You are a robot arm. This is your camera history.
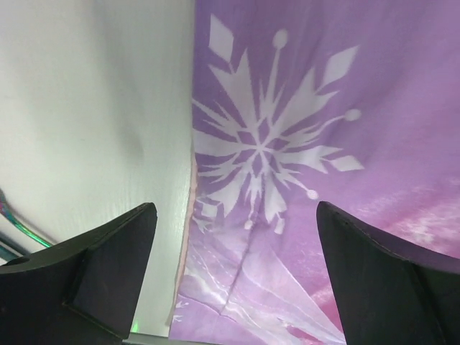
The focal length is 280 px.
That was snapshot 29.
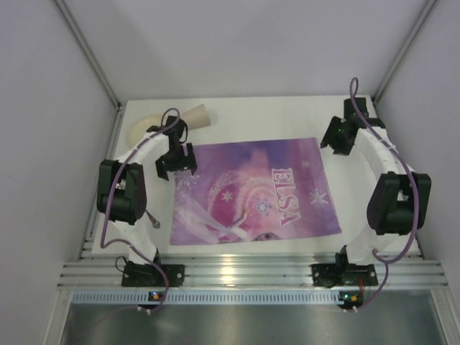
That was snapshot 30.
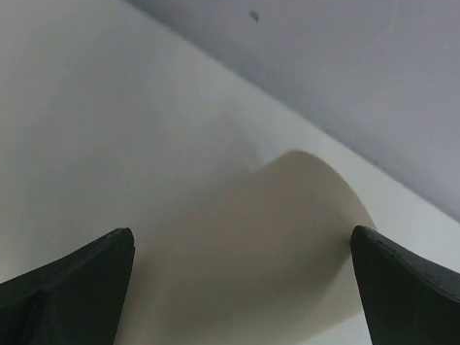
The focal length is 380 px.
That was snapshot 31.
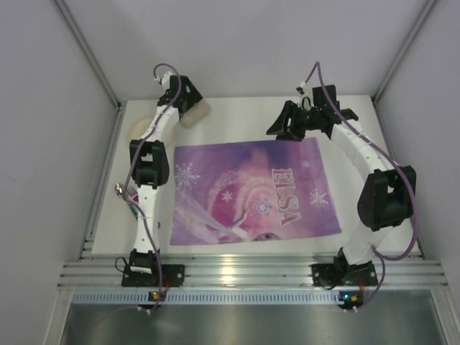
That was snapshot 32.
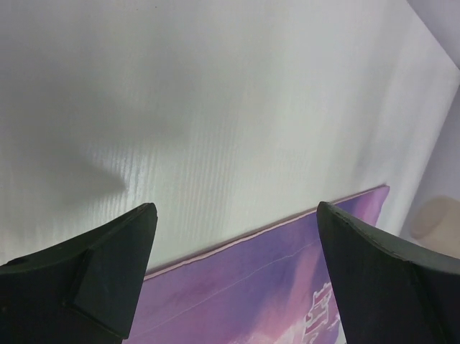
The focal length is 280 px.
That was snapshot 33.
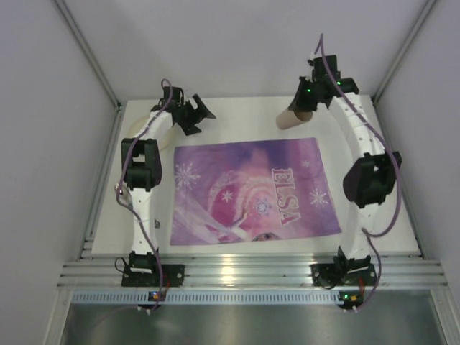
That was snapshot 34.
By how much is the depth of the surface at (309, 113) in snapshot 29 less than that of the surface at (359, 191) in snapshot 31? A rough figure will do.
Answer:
11 cm
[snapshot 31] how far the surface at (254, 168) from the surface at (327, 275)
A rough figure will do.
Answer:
9 cm
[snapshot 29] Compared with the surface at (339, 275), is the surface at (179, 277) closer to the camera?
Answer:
No
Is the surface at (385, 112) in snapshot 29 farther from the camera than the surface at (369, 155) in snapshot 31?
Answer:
No
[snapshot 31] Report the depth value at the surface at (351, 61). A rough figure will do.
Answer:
18 cm
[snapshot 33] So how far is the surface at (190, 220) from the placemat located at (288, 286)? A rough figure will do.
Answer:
20 cm
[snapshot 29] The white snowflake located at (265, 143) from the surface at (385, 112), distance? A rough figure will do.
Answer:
6 cm
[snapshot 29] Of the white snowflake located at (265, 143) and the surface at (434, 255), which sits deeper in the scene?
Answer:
The white snowflake located at (265, 143)
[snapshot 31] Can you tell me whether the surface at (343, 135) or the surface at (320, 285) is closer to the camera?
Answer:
The surface at (320, 285)
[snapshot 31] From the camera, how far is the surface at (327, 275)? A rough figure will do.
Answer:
14 cm
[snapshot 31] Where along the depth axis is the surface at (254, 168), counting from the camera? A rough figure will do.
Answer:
22 cm
